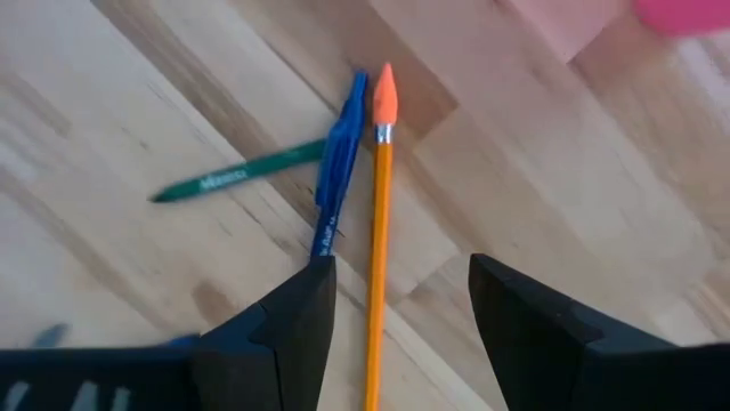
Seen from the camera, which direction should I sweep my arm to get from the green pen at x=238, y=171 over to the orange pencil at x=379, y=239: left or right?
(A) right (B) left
(A)
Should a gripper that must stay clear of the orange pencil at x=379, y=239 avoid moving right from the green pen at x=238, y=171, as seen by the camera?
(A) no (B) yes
(B)
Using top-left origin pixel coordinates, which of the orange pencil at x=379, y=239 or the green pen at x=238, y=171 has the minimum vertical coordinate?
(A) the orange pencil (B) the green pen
(B)
